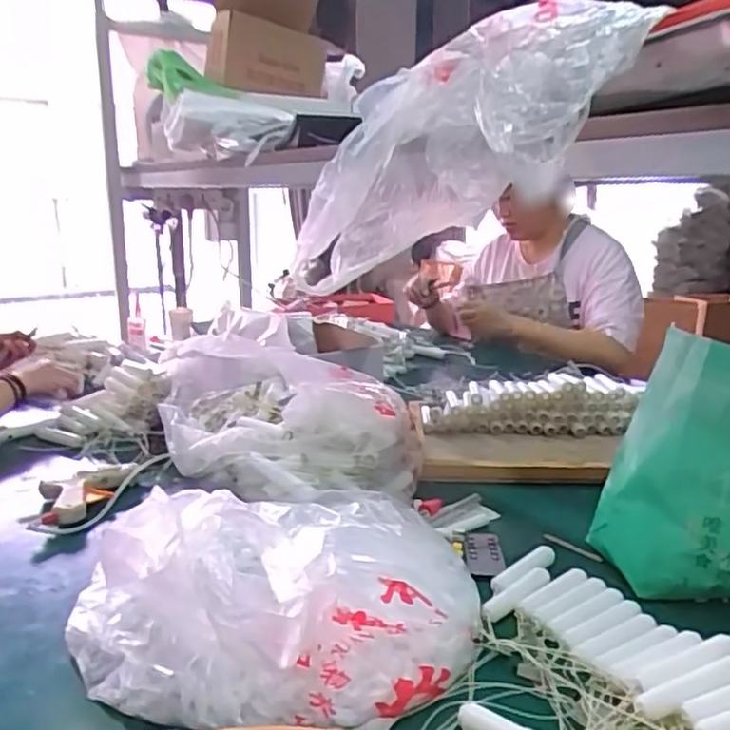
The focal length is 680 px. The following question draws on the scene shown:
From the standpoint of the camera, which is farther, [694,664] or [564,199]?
[564,199]

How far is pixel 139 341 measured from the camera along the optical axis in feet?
5.376

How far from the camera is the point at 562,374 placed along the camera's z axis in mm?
1150

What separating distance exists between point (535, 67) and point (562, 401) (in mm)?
666

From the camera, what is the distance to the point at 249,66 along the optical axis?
4.209 feet

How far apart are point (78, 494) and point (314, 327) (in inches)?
26.70

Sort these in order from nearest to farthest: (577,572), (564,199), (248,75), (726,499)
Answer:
(726,499) < (577,572) < (248,75) < (564,199)

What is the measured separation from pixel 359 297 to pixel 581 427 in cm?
116.1

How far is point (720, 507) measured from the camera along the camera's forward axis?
598mm

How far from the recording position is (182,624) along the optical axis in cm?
50.4

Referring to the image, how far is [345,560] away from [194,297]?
1.669 metres

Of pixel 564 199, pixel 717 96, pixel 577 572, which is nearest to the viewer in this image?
pixel 717 96

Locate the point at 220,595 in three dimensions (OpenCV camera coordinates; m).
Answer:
(-0.085, 0.135, 0.398)

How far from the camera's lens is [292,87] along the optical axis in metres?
1.333

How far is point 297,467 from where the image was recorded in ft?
2.521

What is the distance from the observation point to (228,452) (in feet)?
2.639

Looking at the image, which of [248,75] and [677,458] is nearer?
[677,458]

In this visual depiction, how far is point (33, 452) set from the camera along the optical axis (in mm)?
1004

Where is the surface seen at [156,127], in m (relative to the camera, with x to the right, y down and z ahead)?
(-0.444, -0.504, 1.439)

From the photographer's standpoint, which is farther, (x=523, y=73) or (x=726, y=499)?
(x=726, y=499)

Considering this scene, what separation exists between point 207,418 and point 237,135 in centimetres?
43.4

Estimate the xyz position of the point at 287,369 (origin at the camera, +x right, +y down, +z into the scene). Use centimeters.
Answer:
(-10.7, 0.6, 93.2)

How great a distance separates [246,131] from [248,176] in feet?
0.253
